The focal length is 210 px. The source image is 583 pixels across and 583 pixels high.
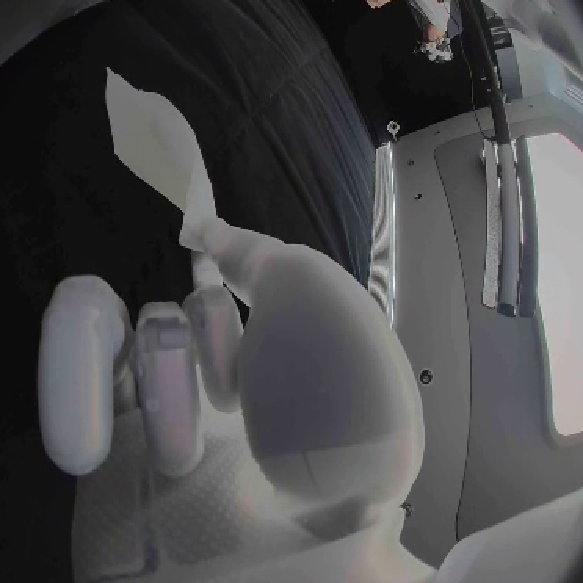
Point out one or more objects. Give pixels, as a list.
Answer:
- strip (148,141)

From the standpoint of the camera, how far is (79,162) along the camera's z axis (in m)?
0.299

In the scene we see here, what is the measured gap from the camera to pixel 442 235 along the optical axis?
1497mm

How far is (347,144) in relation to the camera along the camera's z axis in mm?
1688

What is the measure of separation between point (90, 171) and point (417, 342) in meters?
1.725

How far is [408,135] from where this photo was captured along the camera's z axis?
2.317 m

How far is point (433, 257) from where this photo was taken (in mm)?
1476

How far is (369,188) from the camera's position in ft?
6.708

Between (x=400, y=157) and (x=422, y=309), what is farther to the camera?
(x=400, y=157)

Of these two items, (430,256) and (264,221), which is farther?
(430,256)

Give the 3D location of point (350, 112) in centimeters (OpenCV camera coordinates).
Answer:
(69.2, -152.7, 194.3)

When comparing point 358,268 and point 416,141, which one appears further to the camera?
point 416,141

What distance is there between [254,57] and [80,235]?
1089mm

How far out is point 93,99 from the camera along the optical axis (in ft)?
0.994

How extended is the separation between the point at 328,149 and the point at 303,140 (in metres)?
0.331

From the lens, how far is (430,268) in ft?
4.783

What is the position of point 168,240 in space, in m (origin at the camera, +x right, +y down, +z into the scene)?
(-0.334, -0.112, 0.504)

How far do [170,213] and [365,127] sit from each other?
274.0 cm
